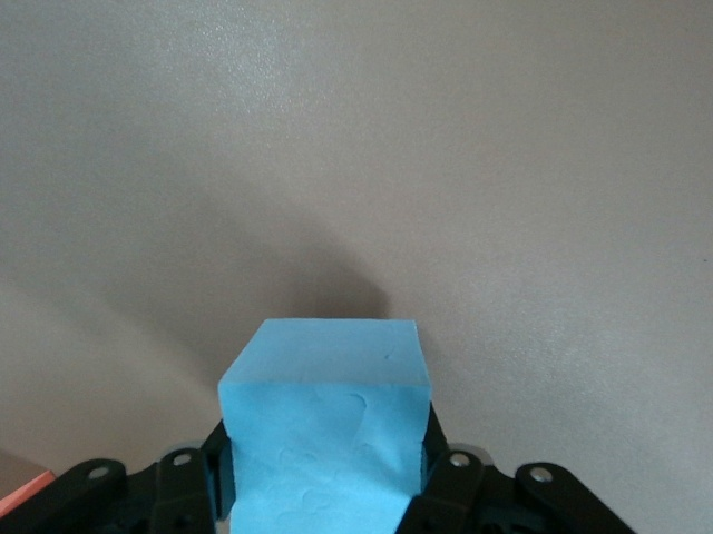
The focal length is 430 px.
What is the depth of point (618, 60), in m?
0.179
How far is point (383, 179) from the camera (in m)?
0.187
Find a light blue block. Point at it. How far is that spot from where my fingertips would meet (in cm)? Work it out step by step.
Where the fingertips would meet: pixel (332, 434), depth ~ 16.4 cm
Light blue block: pixel (325, 397), depth ~ 12.0 cm
Forward = object depth - fingertip depth = 12.0 - 16.4 = -4.4 cm
Right of the fingertips ~ 0.1 cm
Down from the fingertips ~ -2.7 cm
Straight-line distance = sqrt(forward**2 + right**2 + down**2) = sqrt((-4.4)**2 + 0.1**2 + (-2.7)**2) = 5.2 cm
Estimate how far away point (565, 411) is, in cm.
20.5
